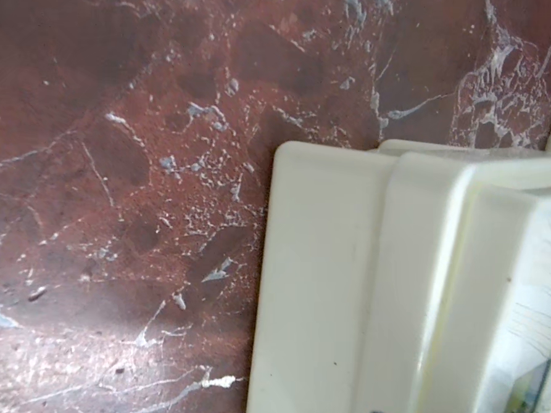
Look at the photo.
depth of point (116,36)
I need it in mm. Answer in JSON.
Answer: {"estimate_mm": 129}
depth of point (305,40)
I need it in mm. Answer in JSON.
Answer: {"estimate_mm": 189}
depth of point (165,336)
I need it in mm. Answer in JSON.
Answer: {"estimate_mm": 175}
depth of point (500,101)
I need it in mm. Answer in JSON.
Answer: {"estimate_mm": 321}
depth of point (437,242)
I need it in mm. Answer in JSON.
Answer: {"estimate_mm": 145}
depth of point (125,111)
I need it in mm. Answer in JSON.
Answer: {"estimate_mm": 138}
